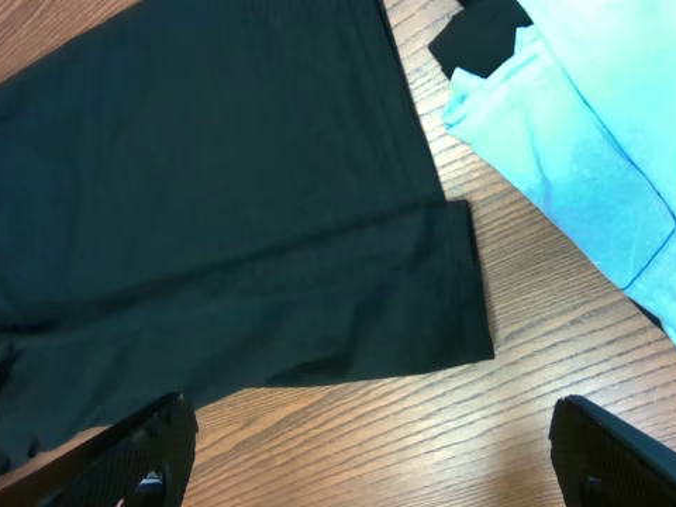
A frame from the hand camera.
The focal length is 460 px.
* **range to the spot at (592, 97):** 24.4 cm
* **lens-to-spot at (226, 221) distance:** 35.8 cm
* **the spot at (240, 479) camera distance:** 42.1 cm
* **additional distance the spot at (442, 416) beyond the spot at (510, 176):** 6.3 cm
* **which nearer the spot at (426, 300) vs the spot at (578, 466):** the spot at (578, 466)
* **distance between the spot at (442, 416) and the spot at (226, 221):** 22.3 cm
